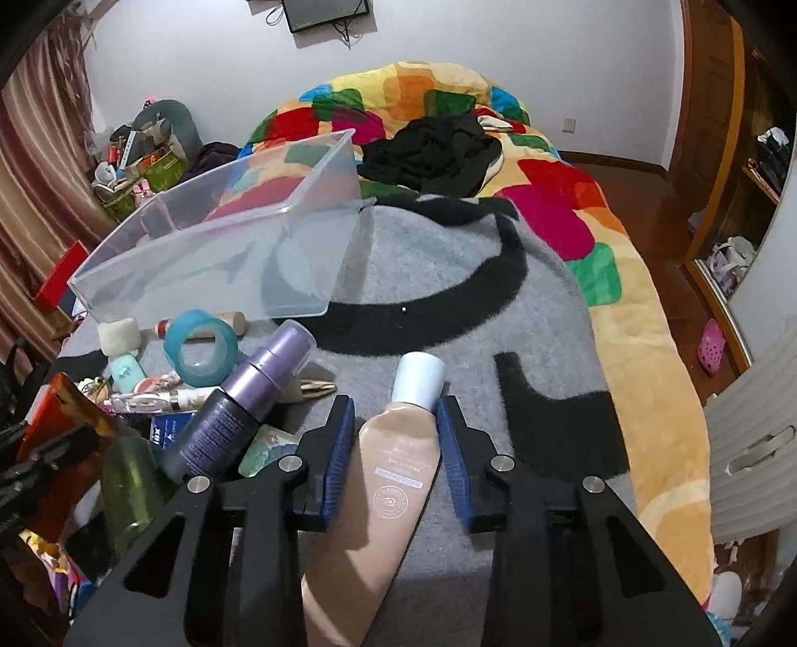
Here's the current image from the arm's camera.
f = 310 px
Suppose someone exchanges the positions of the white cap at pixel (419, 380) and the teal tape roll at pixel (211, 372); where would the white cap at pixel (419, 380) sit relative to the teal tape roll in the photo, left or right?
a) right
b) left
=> b) left
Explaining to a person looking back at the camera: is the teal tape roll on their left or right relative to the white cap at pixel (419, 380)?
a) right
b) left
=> a) right
